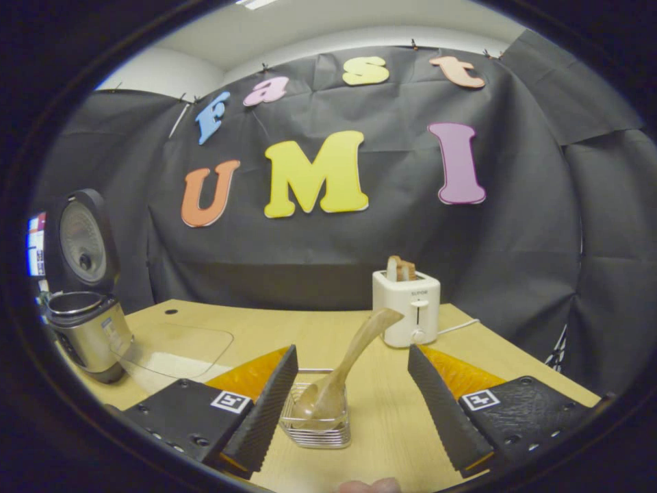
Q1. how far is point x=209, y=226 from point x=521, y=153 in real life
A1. A straight line from point x=521, y=153 to point x=209, y=226 would be 118.4 cm long.

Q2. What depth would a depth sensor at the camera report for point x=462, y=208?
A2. The distance from the camera to point x=462, y=208 comes out to 55.7 cm.

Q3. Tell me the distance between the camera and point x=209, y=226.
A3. The distance from the camera to point x=209, y=226 comes out to 81.1 cm.

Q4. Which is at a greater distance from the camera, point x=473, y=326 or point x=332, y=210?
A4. Measured from the camera, the farther of point x=473, y=326 and point x=332, y=210 is point x=332, y=210.

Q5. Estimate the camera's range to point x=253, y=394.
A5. Looking through the camera, point x=253, y=394 is about 7.6 cm away.

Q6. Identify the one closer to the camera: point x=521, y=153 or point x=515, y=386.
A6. Measured from the camera, the closer of point x=521, y=153 and point x=515, y=386 is point x=515, y=386.

